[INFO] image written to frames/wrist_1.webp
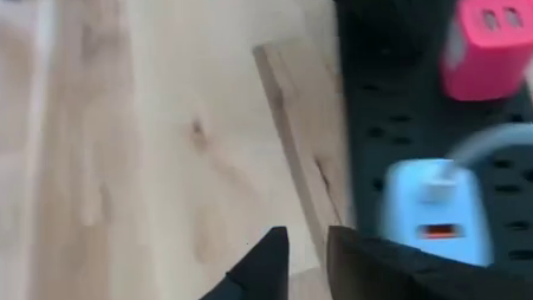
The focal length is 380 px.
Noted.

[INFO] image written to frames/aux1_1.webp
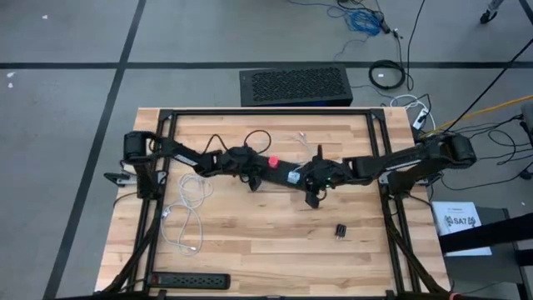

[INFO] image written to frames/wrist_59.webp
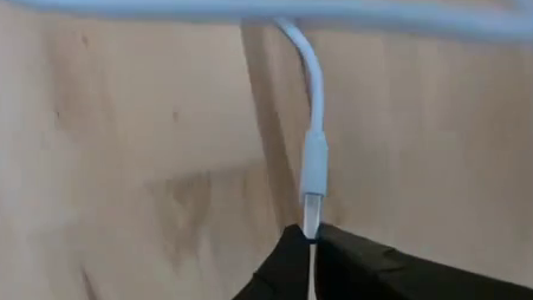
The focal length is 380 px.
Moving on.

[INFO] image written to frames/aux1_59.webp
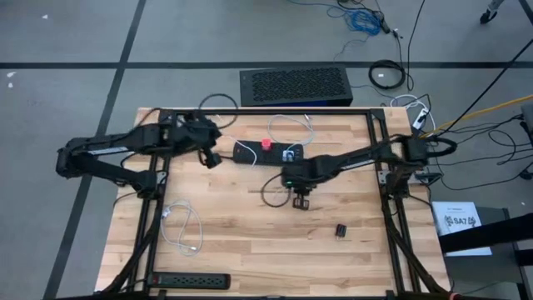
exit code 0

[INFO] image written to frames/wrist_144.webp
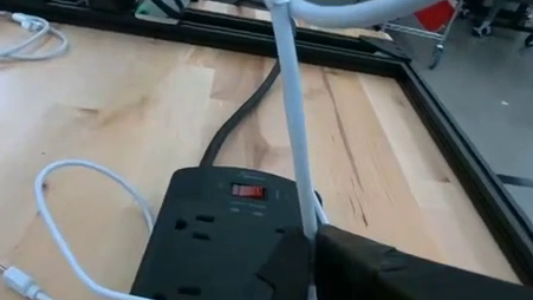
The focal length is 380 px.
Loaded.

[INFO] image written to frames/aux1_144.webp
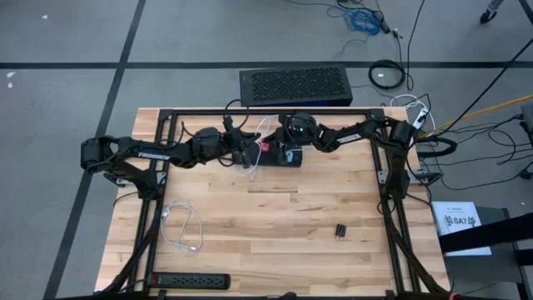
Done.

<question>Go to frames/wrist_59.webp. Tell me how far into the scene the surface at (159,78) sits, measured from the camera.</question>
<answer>Somewhere near 126 millimetres.</answer>
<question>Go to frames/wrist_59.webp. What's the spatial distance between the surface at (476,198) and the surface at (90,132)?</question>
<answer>Close to 133 millimetres.</answer>
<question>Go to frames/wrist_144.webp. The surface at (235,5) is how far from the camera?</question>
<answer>Around 608 millimetres.</answer>
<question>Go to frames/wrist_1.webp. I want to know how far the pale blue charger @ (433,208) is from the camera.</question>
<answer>Estimated at 161 millimetres.</answer>
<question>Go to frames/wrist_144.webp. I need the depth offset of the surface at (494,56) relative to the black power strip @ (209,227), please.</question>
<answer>3228 millimetres behind.</answer>
